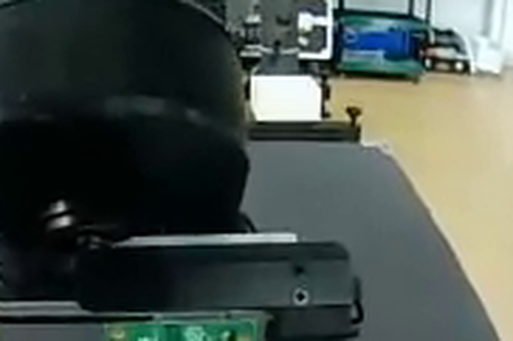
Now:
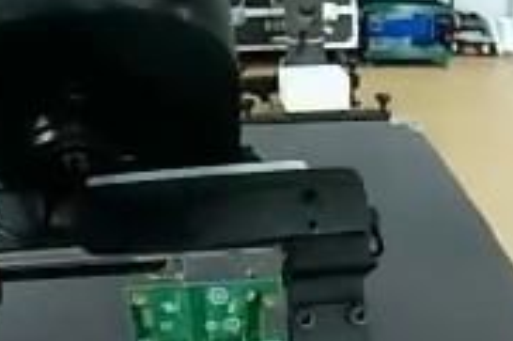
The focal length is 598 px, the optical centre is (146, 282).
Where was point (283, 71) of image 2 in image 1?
[255, 79]
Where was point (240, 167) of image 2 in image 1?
[235, 237]
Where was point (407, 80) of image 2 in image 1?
[378, 93]
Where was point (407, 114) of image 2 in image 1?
[378, 133]
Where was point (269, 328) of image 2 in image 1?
out of view
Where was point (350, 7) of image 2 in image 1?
[326, 18]
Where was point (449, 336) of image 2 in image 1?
out of view
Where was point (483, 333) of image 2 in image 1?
out of view
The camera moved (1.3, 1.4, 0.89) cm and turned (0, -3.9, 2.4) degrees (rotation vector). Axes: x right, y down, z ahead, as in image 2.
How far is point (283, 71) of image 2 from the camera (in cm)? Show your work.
In image 1: (255, 79)
Lens distortion: too large to triangulate
Depth ≈ 241.6 cm
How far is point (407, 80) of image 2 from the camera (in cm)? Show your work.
In image 1: (378, 93)
Lens distortion: too large to triangulate
Depth ≈ 309.7 cm
